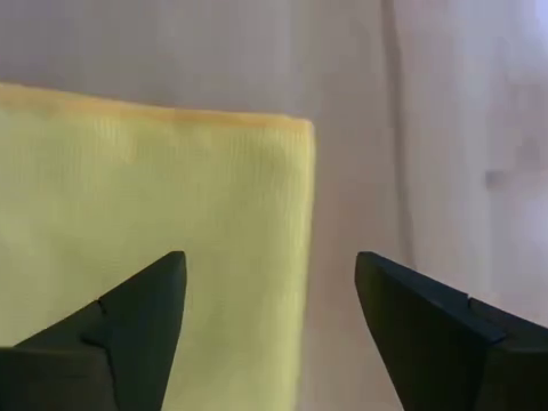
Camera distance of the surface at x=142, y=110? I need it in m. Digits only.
0.15

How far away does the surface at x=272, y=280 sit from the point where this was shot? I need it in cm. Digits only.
16

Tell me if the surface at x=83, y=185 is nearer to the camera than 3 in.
Nope

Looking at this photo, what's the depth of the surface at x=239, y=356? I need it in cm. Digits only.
15

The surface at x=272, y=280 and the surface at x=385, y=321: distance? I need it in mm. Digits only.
70

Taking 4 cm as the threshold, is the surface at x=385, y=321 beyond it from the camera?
Yep

